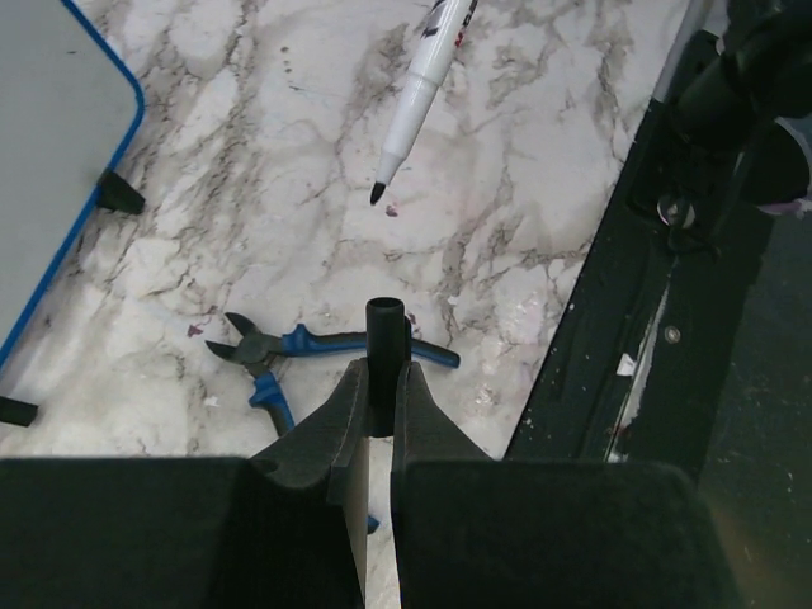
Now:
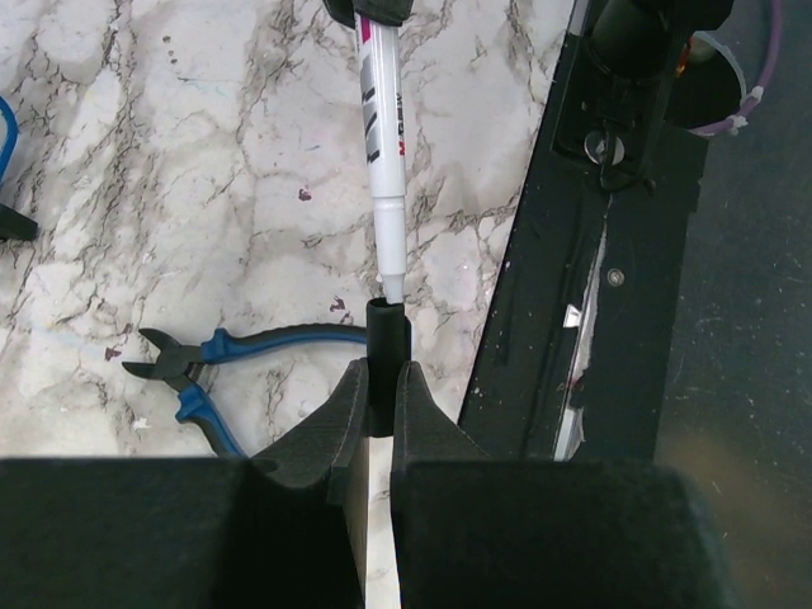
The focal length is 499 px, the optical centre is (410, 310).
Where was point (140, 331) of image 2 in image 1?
[226, 314]
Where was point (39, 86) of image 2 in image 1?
[165, 76]
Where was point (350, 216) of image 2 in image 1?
[431, 238]
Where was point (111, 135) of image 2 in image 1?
[221, 129]
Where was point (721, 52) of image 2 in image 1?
[795, 138]
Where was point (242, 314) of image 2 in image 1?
[320, 313]
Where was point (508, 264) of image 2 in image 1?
[572, 306]
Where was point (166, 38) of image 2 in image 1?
[284, 49]
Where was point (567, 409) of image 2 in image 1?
[612, 453]
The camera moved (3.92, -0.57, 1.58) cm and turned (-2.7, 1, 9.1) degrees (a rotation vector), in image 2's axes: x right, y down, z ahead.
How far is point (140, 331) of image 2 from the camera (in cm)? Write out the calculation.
In image 1: (226, 314)
Lens distortion: small
With the camera's turn undone = (226, 314) rotated by (2.7, -1, -9.1) degrees = (217, 320)
Disparity in x = 217 − 140 = 77 px
Pixels from centre = 217 − 410 = -193 px
Depth = (focal length × move right − pixels from centre × move ahead) ÷ disparity = (499 × 3.92 − (-193) × 1.58) ÷ 77 = (1956.08 − (-304.94)) ÷ 77 = 2261.02 ÷ 77 = 29.4 cm
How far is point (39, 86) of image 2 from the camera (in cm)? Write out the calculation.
In image 1: (165, 76)
Lens distortion: small
With the camera's turn undone = (165, 76) rotated by (2.7, -1, -9.1) degrees = (112, 89)
Disparity in x = 112 − 39 = 73 px
Pixels from centre = 112 − 410 = -298 px
Depth = (focal length × move right − pixels from centre × move ahead) ÷ disparity = (499 × 3.92 − (-298) × 1.58) ÷ 73 = (1956.08 − (-470.84)) ÷ 73 = 2426.92 ÷ 73 = 33.2 cm
